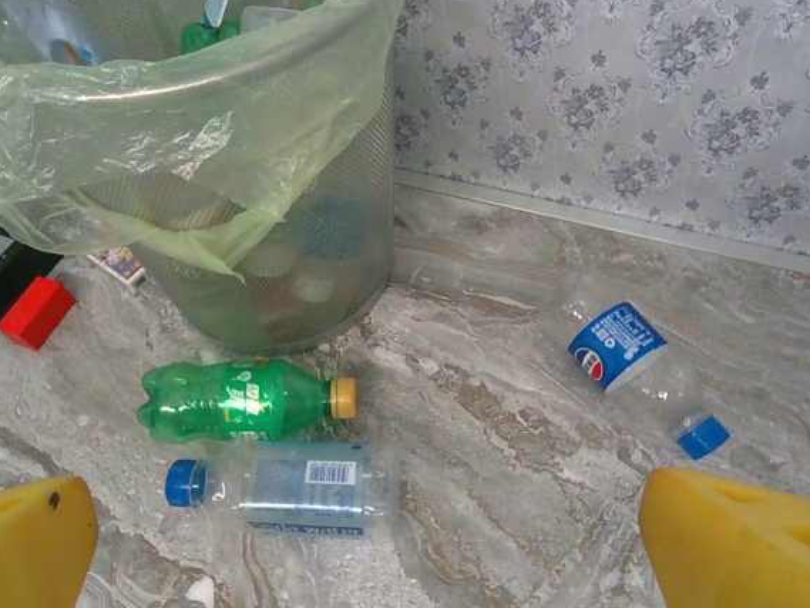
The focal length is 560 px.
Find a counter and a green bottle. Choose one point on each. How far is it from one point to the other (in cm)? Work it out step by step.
Counter: at (488, 433), depth ≈ 42.4 cm
Green bottle: at (239, 400), depth ≈ 39.5 cm
Offset in the image plane ≈ 18.6 cm
Depth offset = 42.4 − 39.5 = 2.9 cm
Straight-line distance = √(offset in the image plane² + depth offset²) = √(18.6² + 2.9²) = 18.8 cm
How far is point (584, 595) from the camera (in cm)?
35.6
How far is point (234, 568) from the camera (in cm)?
38.5
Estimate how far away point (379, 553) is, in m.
0.38
